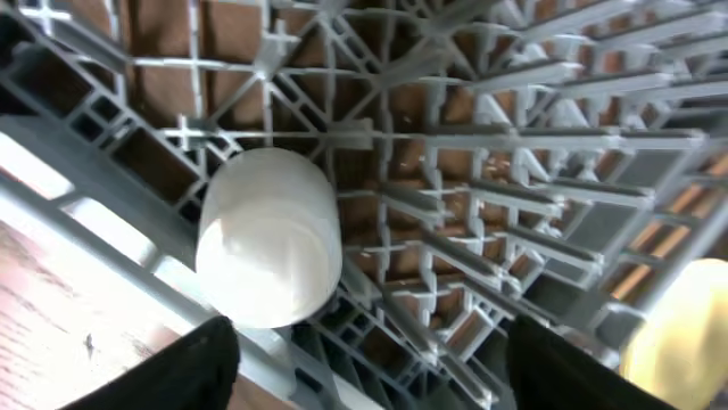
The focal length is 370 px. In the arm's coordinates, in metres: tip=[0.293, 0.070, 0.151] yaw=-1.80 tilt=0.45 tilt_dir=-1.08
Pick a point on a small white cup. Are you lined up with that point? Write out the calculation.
Small white cup: pixel (270, 236)
Where the gripper would land: (312, 263)
Error right in the picture ≈ -0.017 m
Error up in the picture ≈ 0.012 m
Picture right, in the arm's axes = (cos(yaw), sin(yaw)) = (cos(-1.80), sin(-1.80)) = (-0.227, -0.974)
Picture up, in the arm's axes = (-sin(yaw), cos(yaw)) = (0.974, -0.227)
Move = error right × picture right + error up × picture up = -0.017 × (-0.227, -0.974) + 0.012 × (0.974, -0.227) = (0.016, 0.014) m
New position = tip + move = (0.293, 0.070) + (0.016, 0.014) = (0.309, 0.084) m
Distance to move = √(0.016² + 0.014²) = 0.021 m
Lined up (within 0.02 m)? 0.021 ≥ 0.02, so no
